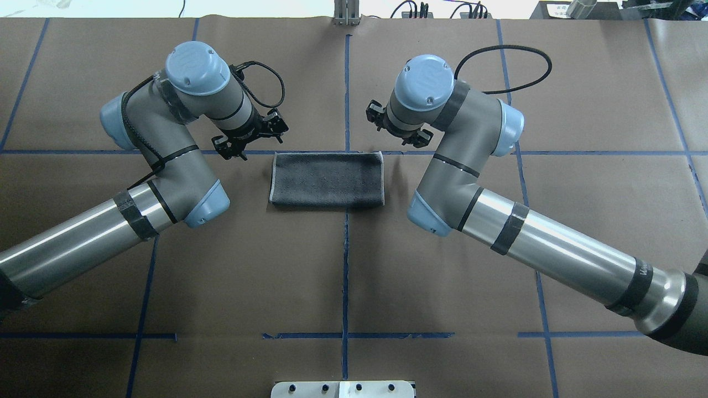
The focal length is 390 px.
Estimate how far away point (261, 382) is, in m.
0.724
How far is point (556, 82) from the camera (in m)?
0.975
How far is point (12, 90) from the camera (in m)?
0.941
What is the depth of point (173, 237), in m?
0.822
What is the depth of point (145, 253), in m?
0.811
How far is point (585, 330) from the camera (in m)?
0.765
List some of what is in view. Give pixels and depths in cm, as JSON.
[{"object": "metal cup", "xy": [580, 9], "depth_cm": 107.9}, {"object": "aluminium frame post", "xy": [346, 12], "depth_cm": 99.1}]
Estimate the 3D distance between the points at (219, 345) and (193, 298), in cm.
11.1
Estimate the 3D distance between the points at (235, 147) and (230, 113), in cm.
18.3
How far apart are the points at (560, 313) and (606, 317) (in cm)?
9.0
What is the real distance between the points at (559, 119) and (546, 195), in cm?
21.0
